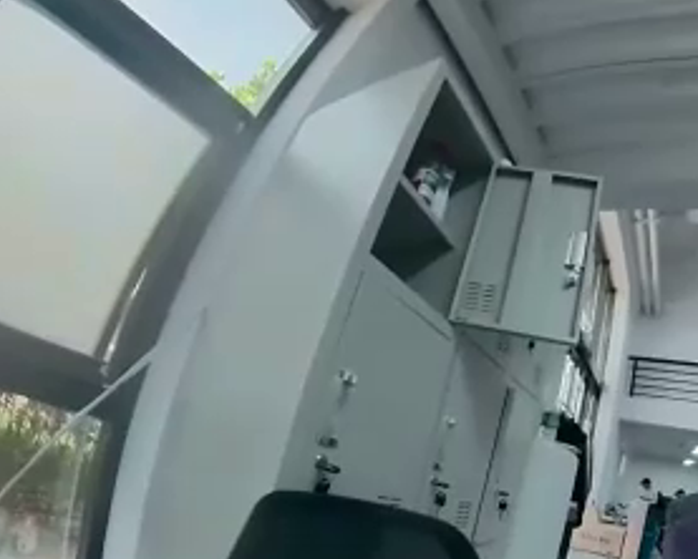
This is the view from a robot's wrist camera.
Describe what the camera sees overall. The view is tilted and shows a tall pale grey metal cabinet beside a large window. One of its upper compartments is open, with a few small items inside. On the right, the room stretches back toward a railing on an upper level, with boxes and people in the distance.
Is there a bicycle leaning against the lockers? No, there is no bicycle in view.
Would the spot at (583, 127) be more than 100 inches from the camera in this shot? No
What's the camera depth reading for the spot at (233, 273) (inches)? 33.3
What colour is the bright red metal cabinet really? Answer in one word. Grey
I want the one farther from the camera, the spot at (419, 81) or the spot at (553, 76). spot at (553, 76)
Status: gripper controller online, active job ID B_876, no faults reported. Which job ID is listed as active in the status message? Job ID B_876
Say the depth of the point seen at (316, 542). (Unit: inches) 15.4
